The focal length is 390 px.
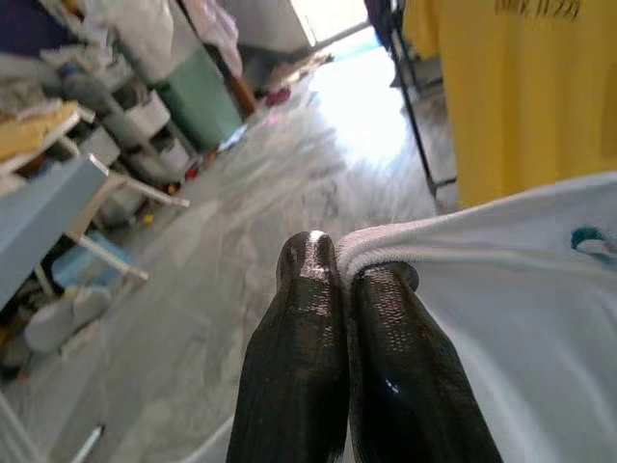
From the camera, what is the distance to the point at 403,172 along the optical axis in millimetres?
1449

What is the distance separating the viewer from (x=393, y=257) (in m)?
0.086

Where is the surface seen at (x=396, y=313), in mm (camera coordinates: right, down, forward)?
(15, 14, 67)

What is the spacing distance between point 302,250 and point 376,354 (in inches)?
1.13

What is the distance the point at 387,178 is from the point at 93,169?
1.051 meters

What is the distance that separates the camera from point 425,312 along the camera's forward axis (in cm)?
6.9

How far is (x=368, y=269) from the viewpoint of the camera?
8.1cm

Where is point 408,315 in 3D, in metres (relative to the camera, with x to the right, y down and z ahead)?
(0.016, 0.014, 0.066)

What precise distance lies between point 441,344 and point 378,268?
0.022 m

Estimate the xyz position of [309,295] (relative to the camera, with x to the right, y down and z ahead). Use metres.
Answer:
(0.000, 0.012, 0.070)

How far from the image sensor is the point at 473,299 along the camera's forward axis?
11.1cm

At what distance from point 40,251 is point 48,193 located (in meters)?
0.100

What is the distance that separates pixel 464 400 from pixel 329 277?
1.23 inches

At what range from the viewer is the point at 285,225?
5.023 ft

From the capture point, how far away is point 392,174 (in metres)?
1.469

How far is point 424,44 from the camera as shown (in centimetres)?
82.0

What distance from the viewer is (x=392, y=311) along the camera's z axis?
6.7 centimetres
